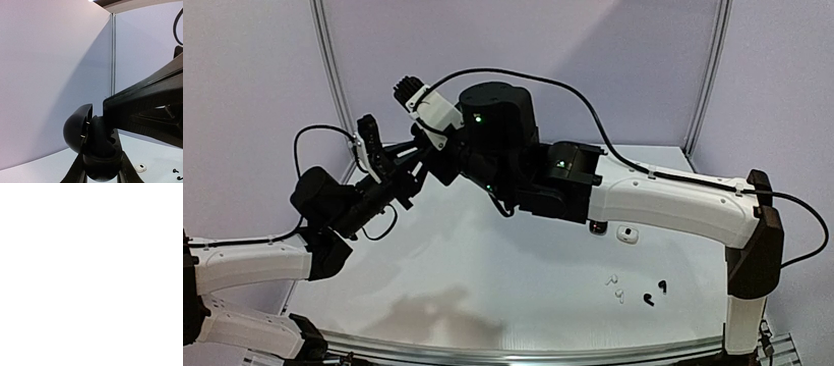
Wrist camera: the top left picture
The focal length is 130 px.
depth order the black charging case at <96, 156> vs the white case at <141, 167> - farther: the white case
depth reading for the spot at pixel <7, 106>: 46.2 cm
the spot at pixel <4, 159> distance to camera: 44.3 cm
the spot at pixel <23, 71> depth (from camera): 50.3 cm
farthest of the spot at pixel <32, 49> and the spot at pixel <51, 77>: the spot at pixel <51, 77>
